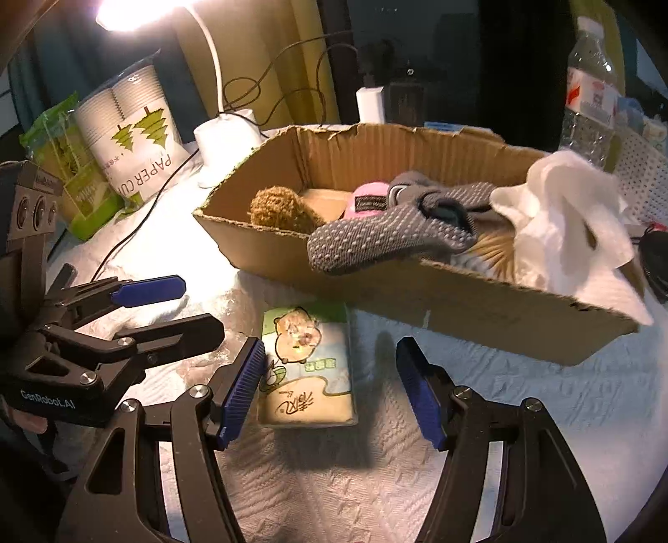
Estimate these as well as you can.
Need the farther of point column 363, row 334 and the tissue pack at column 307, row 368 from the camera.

Point column 363, row 334

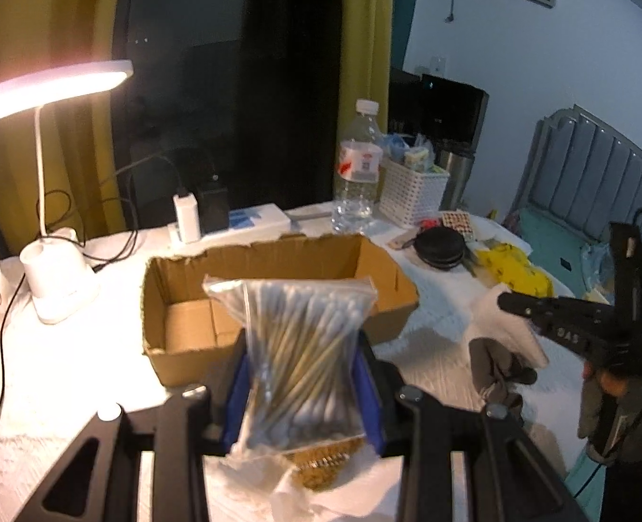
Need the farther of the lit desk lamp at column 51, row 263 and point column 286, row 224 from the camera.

Point column 286, row 224

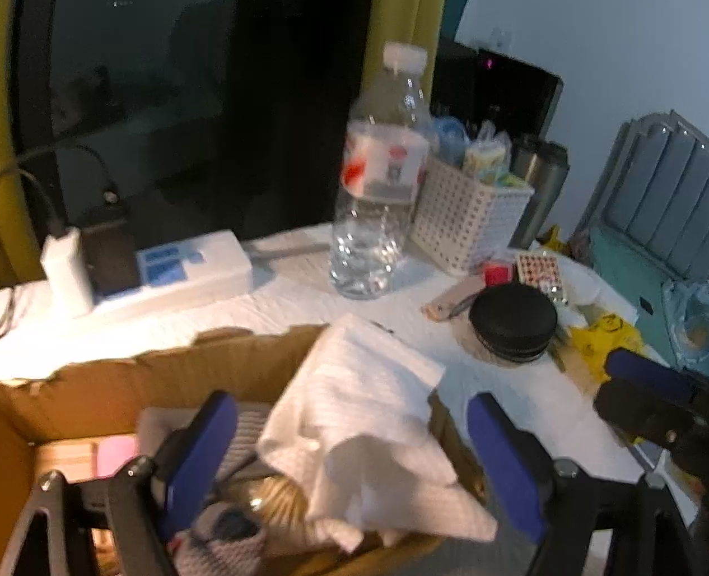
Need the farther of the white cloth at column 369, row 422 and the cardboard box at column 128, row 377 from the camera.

The cardboard box

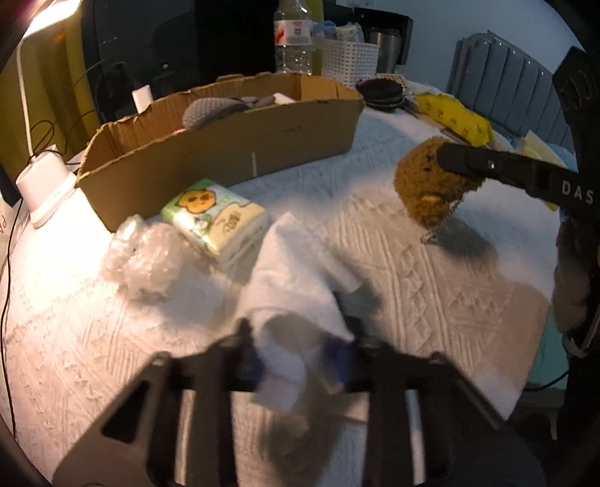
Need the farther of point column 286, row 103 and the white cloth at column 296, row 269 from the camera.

Point column 286, row 103

